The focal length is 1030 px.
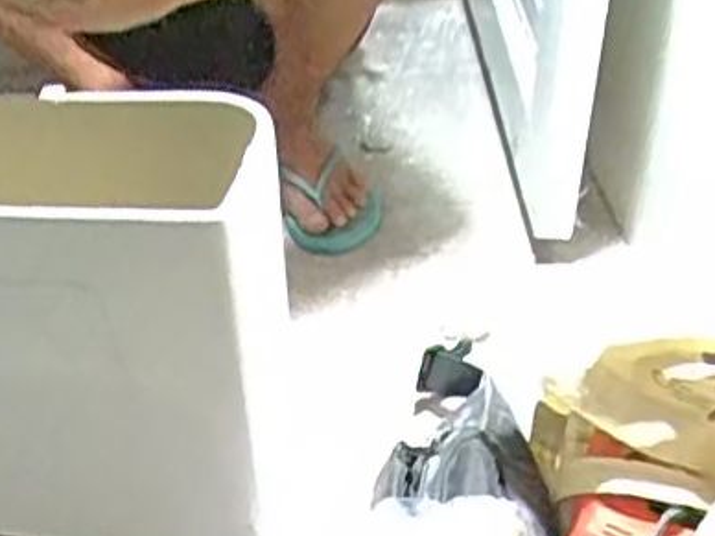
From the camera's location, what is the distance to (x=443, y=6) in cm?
148.5

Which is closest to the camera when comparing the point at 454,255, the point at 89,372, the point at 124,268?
the point at 124,268

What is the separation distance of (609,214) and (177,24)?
52.5 cm

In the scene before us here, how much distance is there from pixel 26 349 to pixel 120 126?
0.570ft

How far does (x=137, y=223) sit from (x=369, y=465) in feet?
1.267

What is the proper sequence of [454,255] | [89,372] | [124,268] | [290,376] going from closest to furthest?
1. [124,268]
2. [89,372]
3. [290,376]
4. [454,255]

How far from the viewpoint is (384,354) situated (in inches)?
39.59

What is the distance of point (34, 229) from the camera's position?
0.604 m

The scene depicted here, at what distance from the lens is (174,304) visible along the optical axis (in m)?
0.620

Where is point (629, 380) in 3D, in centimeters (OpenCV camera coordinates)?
(18.3, 7.6, 70.9)

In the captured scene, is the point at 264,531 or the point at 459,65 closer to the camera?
the point at 264,531

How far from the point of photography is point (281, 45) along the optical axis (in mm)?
1038

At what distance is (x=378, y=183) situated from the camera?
3.779 ft

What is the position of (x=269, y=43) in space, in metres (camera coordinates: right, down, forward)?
(-0.089, -0.227, 1.045)

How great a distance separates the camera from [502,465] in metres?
0.757

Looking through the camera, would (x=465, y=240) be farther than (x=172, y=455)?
Yes

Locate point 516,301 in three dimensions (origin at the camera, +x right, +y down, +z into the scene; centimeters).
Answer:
(17.3, 3.7, 113.9)

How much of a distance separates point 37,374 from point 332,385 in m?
0.361

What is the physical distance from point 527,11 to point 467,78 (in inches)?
9.82

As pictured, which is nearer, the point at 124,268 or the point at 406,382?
the point at 124,268

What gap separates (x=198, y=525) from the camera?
738 mm

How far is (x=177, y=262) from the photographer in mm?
598

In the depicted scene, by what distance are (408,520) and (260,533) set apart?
0.123 metres
